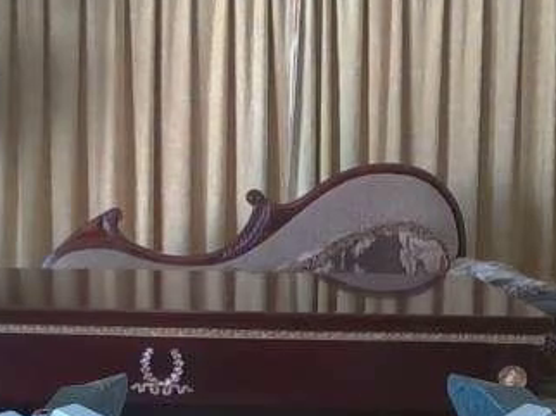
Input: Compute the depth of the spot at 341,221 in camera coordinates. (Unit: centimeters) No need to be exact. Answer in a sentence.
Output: The z-distance from the camera to the spot at 341,221 is 258 centimeters.
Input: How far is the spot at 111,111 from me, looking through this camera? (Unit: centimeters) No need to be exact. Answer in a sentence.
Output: In camera coordinates, the spot at 111,111 has a depth of 318 centimeters.
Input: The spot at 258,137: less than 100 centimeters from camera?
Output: no
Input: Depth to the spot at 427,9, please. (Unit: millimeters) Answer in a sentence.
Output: From where the picture was taken, the spot at 427,9 is about 3184 millimeters away.
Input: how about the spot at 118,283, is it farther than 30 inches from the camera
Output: yes
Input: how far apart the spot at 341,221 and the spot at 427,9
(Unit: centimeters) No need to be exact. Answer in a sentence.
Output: The actual distance between the spot at 341,221 and the spot at 427,9 is close to 123 centimeters.
